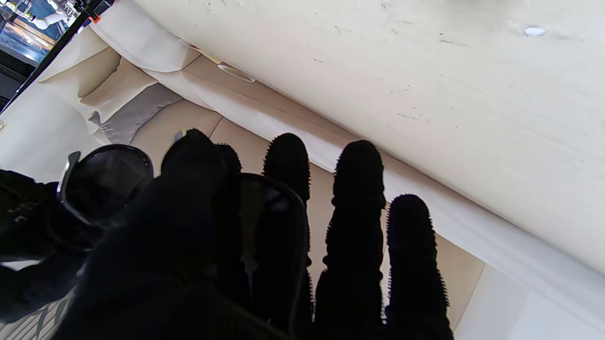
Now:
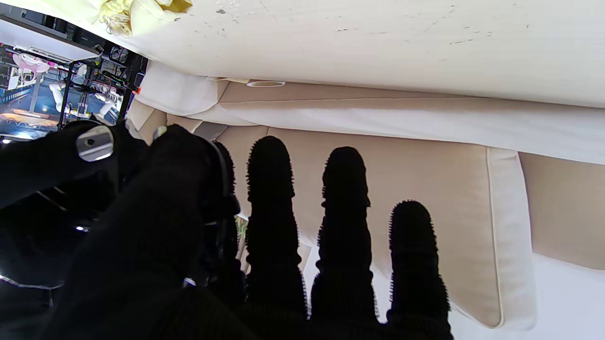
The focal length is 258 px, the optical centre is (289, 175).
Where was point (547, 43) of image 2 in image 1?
[465, 147]
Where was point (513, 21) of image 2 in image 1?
[447, 119]
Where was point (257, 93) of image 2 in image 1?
[224, 78]
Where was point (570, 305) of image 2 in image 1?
out of view
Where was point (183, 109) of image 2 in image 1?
[141, 60]
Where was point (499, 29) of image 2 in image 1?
[436, 120]
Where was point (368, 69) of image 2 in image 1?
[331, 104]
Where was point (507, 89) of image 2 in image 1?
[430, 169]
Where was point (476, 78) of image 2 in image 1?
[410, 149]
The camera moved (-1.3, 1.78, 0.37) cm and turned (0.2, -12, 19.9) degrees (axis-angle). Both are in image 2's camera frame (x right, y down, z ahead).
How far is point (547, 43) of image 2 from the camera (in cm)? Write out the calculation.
In image 1: (465, 147)
Lens distortion: too large to triangulate
Estimated depth: about 22.7 cm
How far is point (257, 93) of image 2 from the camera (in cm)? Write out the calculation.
In image 1: (224, 78)
Lens distortion: small
Without the rotation = (224, 78) rotated by (-0.2, 12, -19.9) degrees = (251, 101)
Parallax in y = 101 - 93 = 8 px, too small to triangulate
Estimated depth: about 63.5 cm
